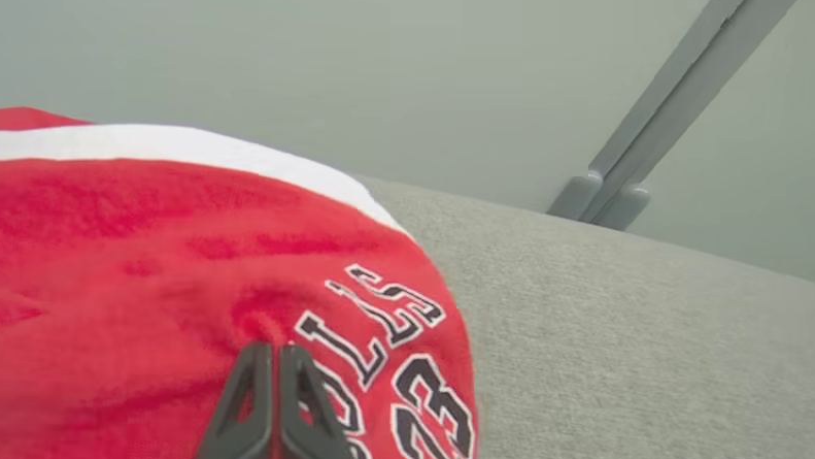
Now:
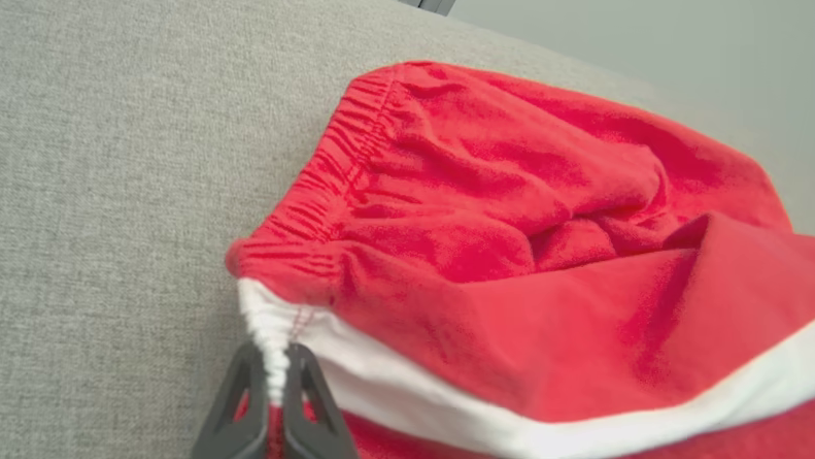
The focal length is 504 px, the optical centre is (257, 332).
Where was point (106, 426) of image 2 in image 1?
out of view
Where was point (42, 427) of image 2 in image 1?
out of view
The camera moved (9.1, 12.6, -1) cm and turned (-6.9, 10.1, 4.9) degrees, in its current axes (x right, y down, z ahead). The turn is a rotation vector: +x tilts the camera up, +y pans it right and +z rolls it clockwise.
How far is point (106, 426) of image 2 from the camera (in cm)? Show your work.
Same point in image 1: out of view, so can't triangulate
Estimated depth ~ 12.5 cm
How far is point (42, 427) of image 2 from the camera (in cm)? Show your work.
Same point in image 1: out of view, so can't triangulate
Estimated depth ~ 12.1 cm
